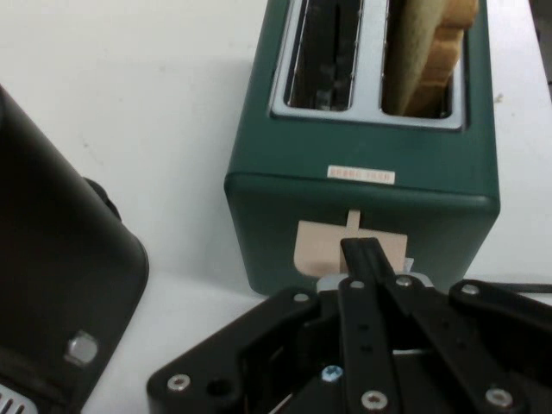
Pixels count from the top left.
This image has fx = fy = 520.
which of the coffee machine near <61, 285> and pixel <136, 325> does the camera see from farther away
pixel <136, 325>
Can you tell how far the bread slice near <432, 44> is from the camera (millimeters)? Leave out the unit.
259
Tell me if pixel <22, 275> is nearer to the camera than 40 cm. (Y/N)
Y
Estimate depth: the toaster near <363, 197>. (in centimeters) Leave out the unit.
24.0
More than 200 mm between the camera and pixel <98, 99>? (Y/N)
Y
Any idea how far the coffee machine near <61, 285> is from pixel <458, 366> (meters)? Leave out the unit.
0.248
